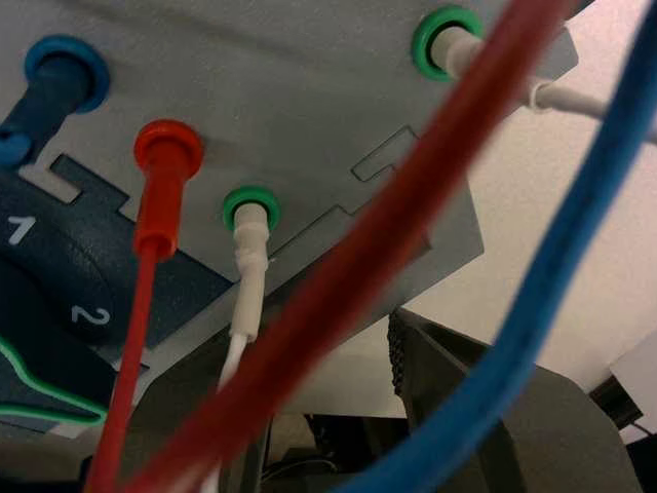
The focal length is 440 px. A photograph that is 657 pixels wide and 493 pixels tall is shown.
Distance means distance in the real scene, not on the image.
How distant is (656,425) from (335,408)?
9.94 inches

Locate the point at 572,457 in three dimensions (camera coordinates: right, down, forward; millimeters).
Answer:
(39, 34, 72)

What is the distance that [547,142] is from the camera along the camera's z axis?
224 mm

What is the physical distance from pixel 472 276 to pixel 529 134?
3.89 inches

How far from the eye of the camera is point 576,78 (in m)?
0.204

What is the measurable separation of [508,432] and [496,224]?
0.201 metres

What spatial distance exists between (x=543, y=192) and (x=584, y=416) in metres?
0.196

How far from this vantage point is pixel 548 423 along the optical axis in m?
0.073

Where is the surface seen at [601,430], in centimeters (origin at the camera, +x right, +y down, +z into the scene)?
(4.5, 3.1, 7.4)

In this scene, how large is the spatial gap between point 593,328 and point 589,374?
0.245ft

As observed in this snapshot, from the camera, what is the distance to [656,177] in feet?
0.833

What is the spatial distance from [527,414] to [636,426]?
434mm

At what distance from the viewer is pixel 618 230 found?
27.9cm

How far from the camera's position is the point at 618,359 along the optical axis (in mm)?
388

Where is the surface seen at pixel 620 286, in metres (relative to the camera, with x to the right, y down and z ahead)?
(0.208, 0.028, 0.319)

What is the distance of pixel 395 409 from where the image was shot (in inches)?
14.34

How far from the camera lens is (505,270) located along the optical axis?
285mm

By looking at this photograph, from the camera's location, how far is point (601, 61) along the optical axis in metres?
0.200
